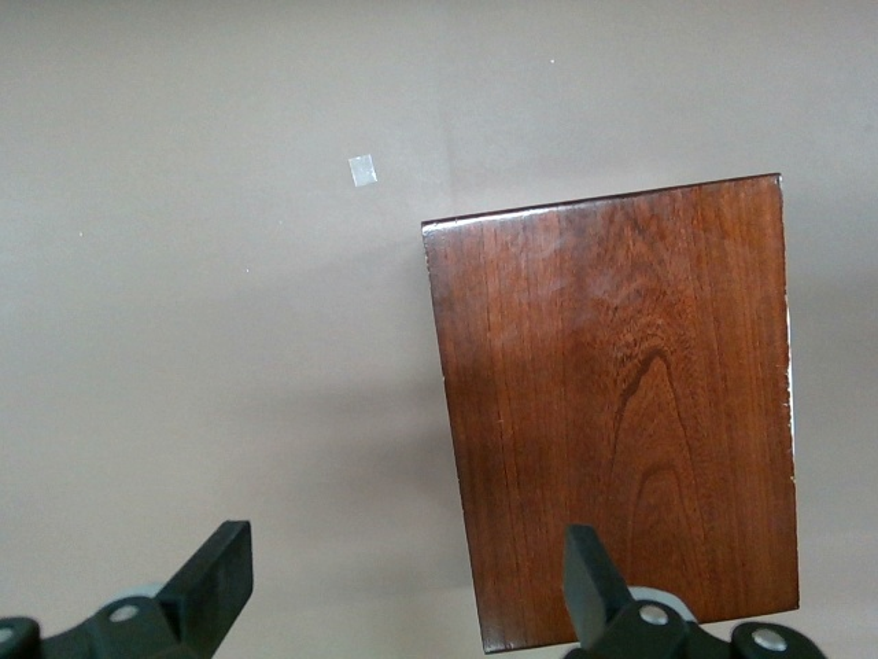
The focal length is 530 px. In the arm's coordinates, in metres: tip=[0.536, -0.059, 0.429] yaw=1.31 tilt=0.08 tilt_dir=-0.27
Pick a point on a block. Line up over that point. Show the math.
Block: pixel (611, 328)
Where the gripper would land: (434, 324)
Gap right in the picture ≈ 0.132 m
Gap up in the picture ≈ 0.026 m
Picture right, in the arm's axes = (cos(yaw), sin(yaw)) = (cos(1.31), sin(1.31)) = (0.258, 0.966)
Picture up, in the arm's axes = (-sin(yaw), cos(yaw)) = (-0.966, 0.258)
Move = gap right × picture right + gap up × picture up = 0.132 × (0.258, 0.966) + 0.026 × (-0.966, 0.258) = (0.009, 0.134) m
Target = tip + move = (0.536, -0.059) + (0.009, 0.134) = (0.545, 0.075) m
Distance to move = √(0.009² + 0.134²) = 0.134 m
Lined up to begin with (within 0.02 m)? 0.134 ≥ 0.02, so no
